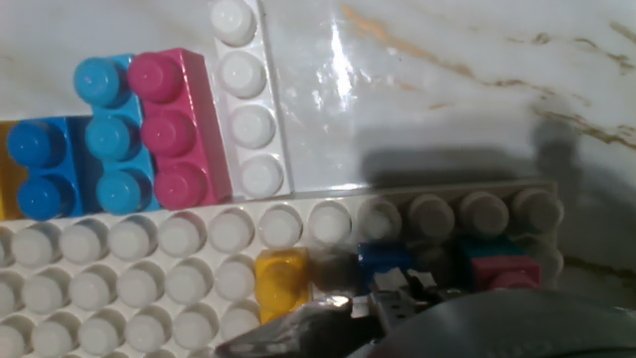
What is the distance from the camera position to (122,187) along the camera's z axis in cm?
26.0

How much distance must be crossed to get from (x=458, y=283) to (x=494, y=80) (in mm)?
134

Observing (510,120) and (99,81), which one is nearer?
(99,81)

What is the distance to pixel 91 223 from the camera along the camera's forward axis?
0.966 feet

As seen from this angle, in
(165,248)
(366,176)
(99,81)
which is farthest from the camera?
(366,176)

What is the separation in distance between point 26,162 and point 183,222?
9.5cm

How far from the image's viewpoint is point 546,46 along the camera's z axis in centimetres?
29.1

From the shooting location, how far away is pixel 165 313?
30.3 centimetres

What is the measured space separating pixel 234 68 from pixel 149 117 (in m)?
0.056

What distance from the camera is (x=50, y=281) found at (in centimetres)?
29.6

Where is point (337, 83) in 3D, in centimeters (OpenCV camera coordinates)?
(0.9, -6.6, 30.1)

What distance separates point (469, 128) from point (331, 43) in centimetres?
10.8

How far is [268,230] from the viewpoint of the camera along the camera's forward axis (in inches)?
11.12

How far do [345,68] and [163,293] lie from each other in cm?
19.3

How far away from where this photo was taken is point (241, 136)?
0.274m

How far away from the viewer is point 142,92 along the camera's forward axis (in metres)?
0.253

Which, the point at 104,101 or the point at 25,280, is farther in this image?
the point at 25,280

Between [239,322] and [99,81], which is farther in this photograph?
[239,322]

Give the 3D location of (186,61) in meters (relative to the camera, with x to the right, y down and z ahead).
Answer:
(-0.082, -0.072, 0.268)

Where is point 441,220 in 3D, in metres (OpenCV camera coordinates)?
(0.072, 0.023, 0.275)

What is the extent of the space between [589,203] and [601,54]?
0.098m

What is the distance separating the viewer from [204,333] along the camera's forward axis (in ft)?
0.969

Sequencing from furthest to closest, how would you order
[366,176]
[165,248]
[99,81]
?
[366,176], [165,248], [99,81]
